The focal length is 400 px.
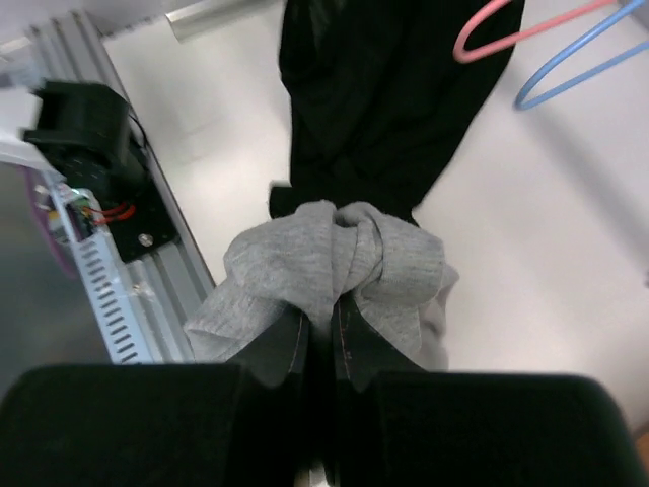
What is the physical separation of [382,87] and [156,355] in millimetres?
389

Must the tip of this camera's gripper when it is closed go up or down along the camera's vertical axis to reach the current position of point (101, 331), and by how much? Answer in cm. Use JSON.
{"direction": "down", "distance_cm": 7.2}

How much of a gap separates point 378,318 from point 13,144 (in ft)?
1.240

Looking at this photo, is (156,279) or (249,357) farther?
(156,279)

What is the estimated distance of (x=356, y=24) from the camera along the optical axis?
1.342 ft

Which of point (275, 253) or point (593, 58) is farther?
point (593, 58)

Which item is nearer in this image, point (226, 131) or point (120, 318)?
point (120, 318)

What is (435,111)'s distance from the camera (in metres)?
0.466

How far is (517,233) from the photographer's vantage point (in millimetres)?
471

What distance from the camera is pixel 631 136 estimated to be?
51.7 cm

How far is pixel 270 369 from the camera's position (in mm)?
74

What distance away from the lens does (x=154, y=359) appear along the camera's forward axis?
1.374 ft

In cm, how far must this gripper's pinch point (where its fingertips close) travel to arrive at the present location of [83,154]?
32.0

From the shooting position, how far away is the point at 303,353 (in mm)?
84

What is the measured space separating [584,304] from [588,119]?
0.849ft

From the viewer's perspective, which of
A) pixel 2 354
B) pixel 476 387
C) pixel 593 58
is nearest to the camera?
pixel 476 387

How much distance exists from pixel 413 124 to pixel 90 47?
47.1cm

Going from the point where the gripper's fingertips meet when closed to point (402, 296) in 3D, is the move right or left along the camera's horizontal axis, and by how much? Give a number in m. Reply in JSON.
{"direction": "right", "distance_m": 0.031}

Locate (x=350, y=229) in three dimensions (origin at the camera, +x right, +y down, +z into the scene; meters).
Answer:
(0.009, -0.007, 0.144)

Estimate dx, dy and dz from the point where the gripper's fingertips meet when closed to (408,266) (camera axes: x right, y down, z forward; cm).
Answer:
(3.3, -1.1, 0.1)

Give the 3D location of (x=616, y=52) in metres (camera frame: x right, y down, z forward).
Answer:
(0.418, -0.283, 0.564)

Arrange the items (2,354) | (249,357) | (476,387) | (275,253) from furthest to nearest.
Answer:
(2,354) > (275,253) > (249,357) > (476,387)

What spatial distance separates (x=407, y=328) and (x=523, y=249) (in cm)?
36.3

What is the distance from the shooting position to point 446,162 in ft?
1.566

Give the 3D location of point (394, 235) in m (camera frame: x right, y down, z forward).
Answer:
(0.026, -0.005, 0.148)

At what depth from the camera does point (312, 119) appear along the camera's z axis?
1.439 ft

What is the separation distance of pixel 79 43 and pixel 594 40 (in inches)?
29.40
